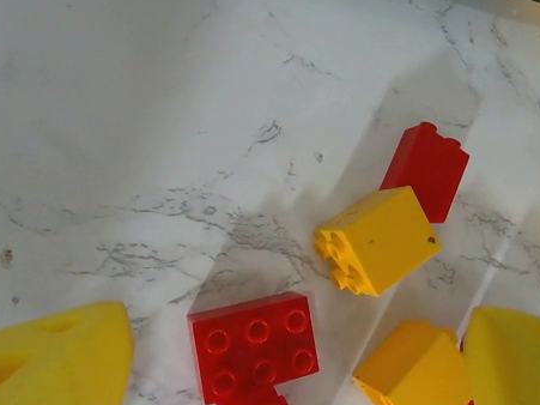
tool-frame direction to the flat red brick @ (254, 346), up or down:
down
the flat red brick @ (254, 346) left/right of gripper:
left
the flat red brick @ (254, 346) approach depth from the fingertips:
6 cm
